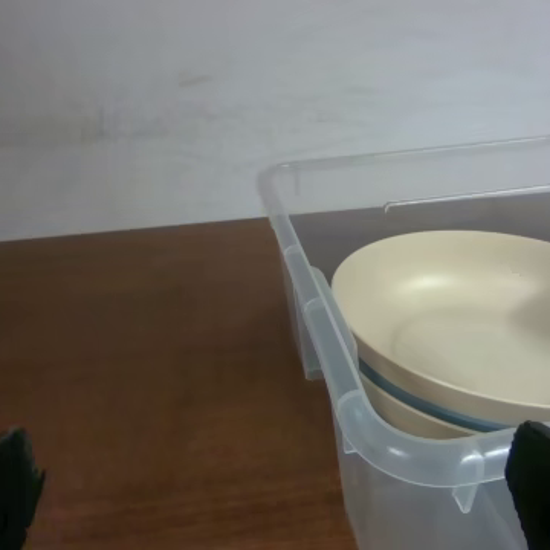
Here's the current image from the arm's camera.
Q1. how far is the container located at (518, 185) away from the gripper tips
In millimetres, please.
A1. 374 millimetres

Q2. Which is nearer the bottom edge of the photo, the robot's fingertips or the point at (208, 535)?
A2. the point at (208, 535)

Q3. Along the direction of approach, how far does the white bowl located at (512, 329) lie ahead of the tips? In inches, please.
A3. 8.9 inches

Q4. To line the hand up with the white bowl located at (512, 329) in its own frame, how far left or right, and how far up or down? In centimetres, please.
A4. 16.6 centimetres to the right and 11.5 centimetres down

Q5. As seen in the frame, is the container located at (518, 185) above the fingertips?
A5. yes

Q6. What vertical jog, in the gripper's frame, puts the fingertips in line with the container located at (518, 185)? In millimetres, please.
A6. 37 millimetres down

